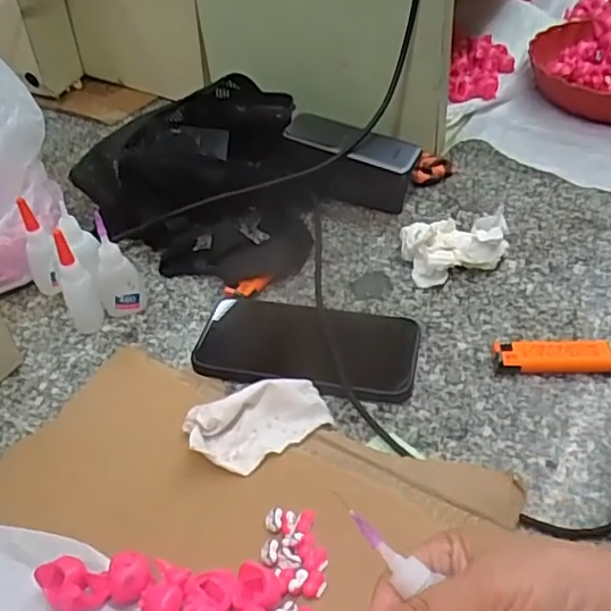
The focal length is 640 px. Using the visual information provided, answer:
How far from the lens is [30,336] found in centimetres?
52.9

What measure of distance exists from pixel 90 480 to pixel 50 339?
0.162 metres

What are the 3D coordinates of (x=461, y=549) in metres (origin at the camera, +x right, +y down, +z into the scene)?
(0.072, 0.112, 0.297)

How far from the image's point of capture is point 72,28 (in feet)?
2.887

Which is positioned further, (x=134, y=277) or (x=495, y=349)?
(x=134, y=277)

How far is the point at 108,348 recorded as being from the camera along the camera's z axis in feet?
1.686

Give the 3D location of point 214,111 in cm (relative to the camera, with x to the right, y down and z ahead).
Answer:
(-9.6, -20.2, 67.3)

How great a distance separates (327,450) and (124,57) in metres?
0.666

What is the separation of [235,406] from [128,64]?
61.7 cm

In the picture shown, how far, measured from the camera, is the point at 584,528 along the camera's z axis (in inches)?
14.61

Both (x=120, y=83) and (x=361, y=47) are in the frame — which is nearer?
(x=361, y=47)

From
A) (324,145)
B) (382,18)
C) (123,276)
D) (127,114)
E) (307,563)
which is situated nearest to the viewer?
(307,563)

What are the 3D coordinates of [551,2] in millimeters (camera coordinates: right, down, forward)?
(379, -466, 992)

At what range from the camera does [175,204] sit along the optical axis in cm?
58.3

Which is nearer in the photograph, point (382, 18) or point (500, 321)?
point (500, 321)

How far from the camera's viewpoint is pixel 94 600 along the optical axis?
33.6 centimetres

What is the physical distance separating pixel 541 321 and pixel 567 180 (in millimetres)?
219

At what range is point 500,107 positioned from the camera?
75.8 centimetres

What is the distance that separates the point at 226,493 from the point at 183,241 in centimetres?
26.3

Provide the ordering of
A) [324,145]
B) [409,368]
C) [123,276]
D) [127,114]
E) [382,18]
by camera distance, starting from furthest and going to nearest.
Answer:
[127,114], [382,18], [324,145], [123,276], [409,368]

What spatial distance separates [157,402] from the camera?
457 millimetres

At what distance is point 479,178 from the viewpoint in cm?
66.6

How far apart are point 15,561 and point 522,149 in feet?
1.937
